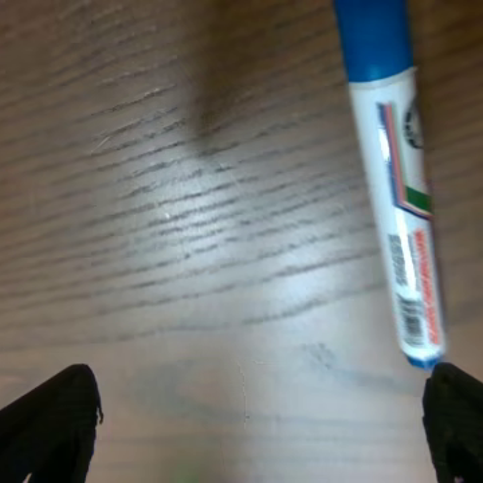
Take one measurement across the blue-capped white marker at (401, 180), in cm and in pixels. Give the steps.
Actual span ~ 1.4 cm
Edges: (369, 186), (424, 177)
Span in pixels = sqrt((424 - 369)**2 + (186 - 177)**2) = 56 px
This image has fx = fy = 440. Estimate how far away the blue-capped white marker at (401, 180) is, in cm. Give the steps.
Distance = focal length * actual span / span in pixels = 440 * 1.4 / 56 = 11.0 cm
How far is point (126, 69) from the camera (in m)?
0.12
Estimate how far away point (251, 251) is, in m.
0.14
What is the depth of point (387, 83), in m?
0.10
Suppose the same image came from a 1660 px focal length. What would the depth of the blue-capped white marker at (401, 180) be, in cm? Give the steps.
Distance = focal length * actual span / span in pixels = 1660 * 1.4 / 56 = 41.5 cm
